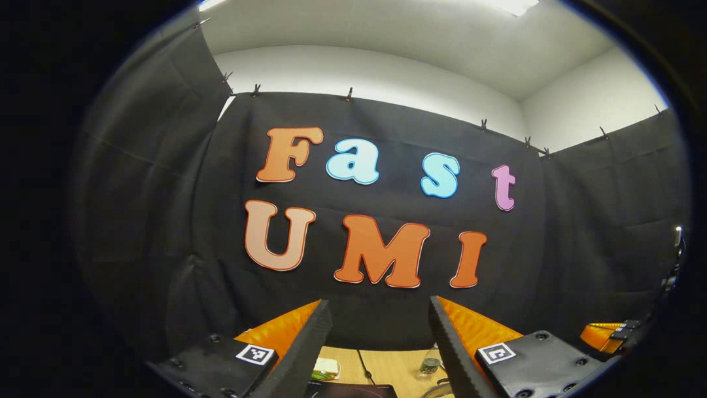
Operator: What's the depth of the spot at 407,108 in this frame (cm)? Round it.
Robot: Around 99 centimetres
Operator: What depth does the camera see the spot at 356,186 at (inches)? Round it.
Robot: Around 34 inches
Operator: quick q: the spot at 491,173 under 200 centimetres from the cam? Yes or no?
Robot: Yes
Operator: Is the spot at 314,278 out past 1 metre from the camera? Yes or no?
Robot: No
